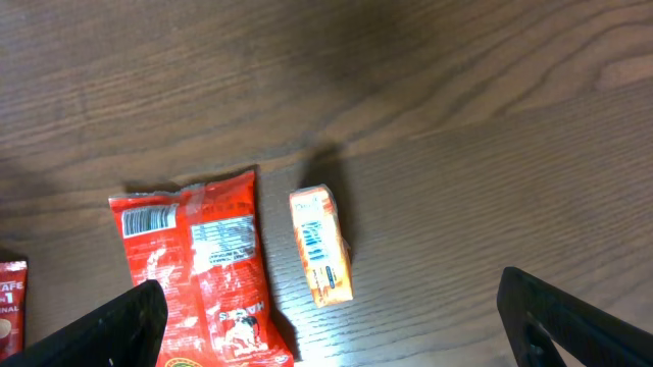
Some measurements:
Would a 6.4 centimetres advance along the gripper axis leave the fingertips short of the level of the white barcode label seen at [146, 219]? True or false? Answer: true
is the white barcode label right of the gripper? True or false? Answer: false
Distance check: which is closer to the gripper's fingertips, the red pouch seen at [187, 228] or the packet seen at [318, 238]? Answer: the packet
